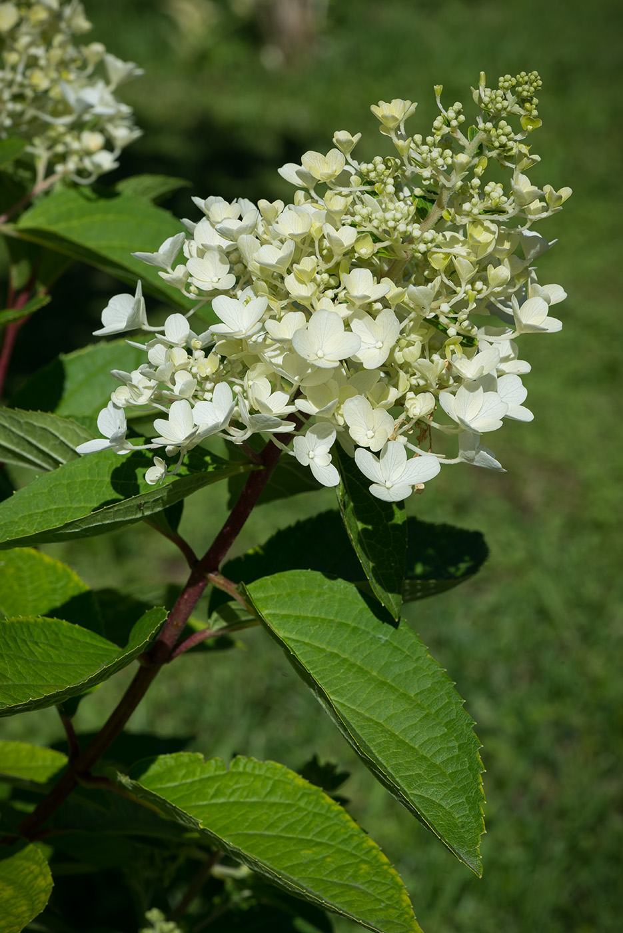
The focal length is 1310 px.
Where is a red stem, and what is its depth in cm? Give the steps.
Location: (156, 648)
Edges: (34, 838), (280, 452)
Span in pixels = √((280 - 34)² + (838 - 452)²) = 458 px
Actual span ≈ 15.8 cm
Distance = focal length · actual span / span in pixels = 1310 · 15.8 / 458 = 45.2 cm
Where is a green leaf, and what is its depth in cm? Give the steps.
Location: (383, 700)
Edges: (286, 574), (478, 870)
Span in pixels = √((478 - 286)² + (870 - 574)²) = 353 px
Actual span ≈ 11.2 cm
Distance = focal length · actual span / span in pixels = 1310 · 11.2 / 353 = 41.6 cm
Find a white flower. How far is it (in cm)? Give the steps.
Location: (394, 470)
Edges: (359, 468), (436, 473)
Span in pixels = √((436 - 359)² + (473 - 468)²) = 77 px
Actual span ≈ 2.3 cm
Distance = focal length · actual span / span in pixels = 1310 · 2.3 / 77 = 39.1 cm
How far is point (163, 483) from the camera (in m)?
0.399
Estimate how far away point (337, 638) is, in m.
0.419
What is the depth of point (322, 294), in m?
0.393
